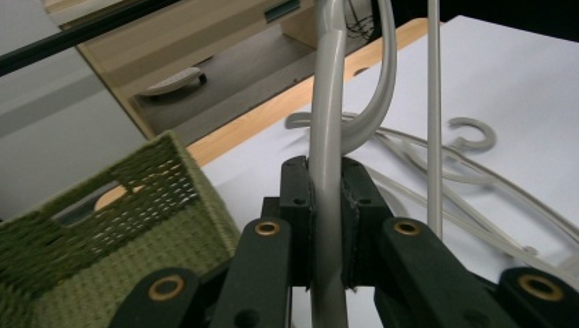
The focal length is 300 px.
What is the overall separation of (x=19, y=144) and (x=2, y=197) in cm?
23.9

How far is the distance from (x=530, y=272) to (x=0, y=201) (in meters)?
1.649

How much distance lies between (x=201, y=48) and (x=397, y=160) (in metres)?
1.280

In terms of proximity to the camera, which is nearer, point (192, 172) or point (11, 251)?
point (192, 172)

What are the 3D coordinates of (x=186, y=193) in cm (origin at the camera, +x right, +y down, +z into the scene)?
(-14.2, 4.1, 41.6)

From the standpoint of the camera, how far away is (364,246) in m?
0.081

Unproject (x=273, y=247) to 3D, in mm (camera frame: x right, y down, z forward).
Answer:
(-3, 18, 66)

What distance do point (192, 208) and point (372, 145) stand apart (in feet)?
0.890

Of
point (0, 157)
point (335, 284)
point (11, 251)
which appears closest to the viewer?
point (335, 284)

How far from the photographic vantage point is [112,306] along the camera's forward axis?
0.341 meters

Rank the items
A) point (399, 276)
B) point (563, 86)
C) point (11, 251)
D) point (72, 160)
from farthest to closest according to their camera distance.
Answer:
point (72, 160) → point (563, 86) → point (11, 251) → point (399, 276)

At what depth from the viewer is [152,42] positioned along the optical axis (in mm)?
1279

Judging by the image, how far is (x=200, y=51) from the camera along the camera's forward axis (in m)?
1.423

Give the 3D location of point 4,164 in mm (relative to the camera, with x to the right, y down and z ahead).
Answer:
(-1091, 3, 1142)

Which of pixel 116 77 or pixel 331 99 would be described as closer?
pixel 331 99

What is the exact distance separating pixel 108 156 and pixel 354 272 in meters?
1.543

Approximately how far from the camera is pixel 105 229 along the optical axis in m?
0.377

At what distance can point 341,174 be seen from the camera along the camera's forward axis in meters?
0.097

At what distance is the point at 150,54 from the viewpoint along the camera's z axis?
1302 millimetres

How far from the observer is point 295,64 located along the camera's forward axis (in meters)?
1.830

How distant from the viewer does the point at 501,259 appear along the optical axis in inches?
11.50

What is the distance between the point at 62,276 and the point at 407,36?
2.405ft

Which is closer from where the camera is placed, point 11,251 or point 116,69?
point 11,251
